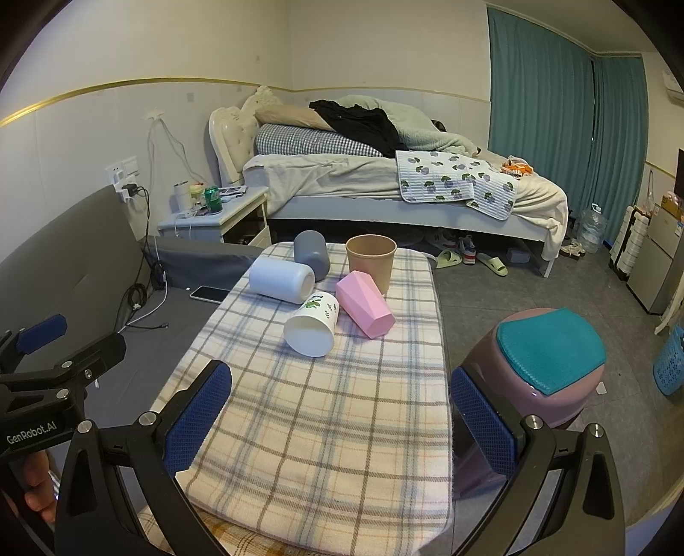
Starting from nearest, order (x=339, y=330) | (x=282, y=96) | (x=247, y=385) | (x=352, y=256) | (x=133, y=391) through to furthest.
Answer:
(x=247, y=385), (x=339, y=330), (x=352, y=256), (x=133, y=391), (x=282, y=96)

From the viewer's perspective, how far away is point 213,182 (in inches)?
54.84

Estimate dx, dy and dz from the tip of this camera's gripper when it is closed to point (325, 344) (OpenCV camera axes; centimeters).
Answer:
(-2.4, 4.1, 22.6)

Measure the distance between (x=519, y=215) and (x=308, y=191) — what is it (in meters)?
1.203

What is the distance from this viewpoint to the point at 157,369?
0.559 m

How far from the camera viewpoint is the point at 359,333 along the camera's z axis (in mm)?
407

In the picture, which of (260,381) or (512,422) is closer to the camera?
(512,422)

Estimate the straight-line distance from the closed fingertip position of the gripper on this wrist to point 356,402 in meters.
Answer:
0.210

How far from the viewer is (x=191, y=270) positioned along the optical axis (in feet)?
2.681

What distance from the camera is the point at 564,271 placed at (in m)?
1.454

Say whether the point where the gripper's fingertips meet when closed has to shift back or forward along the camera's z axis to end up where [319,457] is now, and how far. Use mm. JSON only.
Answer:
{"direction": "forward", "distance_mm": 119}

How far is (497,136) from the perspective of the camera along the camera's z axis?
2.135m

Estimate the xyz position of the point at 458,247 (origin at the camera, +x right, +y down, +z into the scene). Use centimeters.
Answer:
(74.0, -25.2, 155.0)

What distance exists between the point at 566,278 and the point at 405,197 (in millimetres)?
1343

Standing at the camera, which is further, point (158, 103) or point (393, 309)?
point (158, 103)

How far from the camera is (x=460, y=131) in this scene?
219.1 centimetres

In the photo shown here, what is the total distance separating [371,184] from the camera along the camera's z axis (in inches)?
52.24

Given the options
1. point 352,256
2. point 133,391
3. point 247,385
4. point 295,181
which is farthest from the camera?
point 295,181

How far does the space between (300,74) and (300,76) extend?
0.069ft

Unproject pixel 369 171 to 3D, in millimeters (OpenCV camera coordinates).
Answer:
(143, -613, 1294)

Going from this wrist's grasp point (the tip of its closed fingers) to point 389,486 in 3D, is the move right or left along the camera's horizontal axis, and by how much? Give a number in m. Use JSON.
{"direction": "right", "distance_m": 0.049}

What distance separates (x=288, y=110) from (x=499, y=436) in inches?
74.60

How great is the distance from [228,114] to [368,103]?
0.973 meters

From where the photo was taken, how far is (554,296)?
123.3 centimetres

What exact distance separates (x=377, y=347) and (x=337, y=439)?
0.506 ft

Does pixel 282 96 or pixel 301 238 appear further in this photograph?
pixel 282 96

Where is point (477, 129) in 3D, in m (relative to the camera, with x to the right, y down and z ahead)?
(1.418, -1.657, 2.133)
